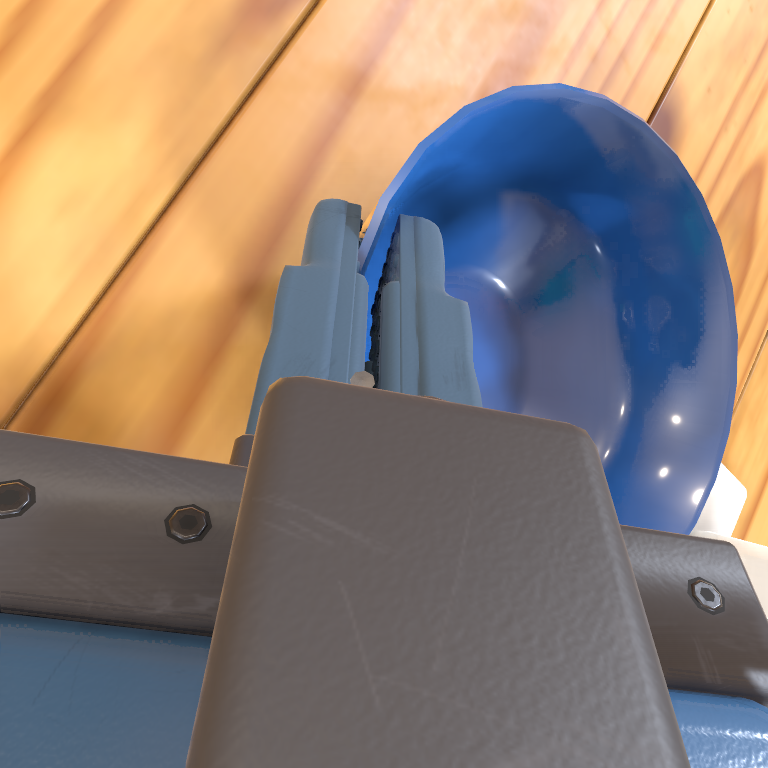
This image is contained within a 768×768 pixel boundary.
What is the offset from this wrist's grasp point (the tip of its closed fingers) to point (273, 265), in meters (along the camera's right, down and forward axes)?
(-0.032, -0.008, 0.055)

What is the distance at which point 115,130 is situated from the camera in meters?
0.18

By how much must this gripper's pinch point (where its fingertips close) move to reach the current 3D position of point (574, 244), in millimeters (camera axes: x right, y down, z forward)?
(68, -16, 59)

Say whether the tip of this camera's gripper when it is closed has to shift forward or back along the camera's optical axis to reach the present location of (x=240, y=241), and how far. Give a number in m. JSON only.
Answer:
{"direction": "forward", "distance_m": 0.049}

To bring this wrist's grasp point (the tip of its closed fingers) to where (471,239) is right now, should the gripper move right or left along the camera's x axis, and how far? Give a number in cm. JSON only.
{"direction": "right", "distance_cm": 3.2}

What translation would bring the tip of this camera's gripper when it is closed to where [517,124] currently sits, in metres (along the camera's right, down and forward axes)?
(0.038, -0.037, 0.011)

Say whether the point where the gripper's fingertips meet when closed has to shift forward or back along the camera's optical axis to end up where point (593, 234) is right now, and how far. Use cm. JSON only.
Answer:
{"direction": "forward", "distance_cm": 5.7}

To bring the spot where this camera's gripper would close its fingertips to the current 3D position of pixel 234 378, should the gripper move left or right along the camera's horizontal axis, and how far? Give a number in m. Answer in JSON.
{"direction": "left", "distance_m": 0.044}

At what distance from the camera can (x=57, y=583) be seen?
0.198 feet

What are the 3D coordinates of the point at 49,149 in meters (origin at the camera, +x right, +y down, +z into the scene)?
(-0.091, -0.064, 0.175)

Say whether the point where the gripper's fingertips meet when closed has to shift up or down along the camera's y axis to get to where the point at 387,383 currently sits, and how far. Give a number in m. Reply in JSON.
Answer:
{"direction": "down", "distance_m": 0.030}

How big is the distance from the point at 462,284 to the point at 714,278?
0.08 m

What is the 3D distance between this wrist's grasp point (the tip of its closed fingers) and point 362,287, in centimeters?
3.4

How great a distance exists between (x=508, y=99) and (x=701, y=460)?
0.13 meters

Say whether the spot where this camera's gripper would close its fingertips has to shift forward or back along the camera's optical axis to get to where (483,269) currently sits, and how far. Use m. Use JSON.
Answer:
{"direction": "forward", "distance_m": 0.061}

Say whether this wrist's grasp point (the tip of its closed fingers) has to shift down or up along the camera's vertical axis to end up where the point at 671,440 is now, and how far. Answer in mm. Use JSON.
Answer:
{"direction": "down", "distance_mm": 49}

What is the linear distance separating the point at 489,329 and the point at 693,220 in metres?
0.07

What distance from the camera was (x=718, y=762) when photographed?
62 millimetres

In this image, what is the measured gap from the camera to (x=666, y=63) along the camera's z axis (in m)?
0.31

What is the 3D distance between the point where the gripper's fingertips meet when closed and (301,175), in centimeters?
7.4
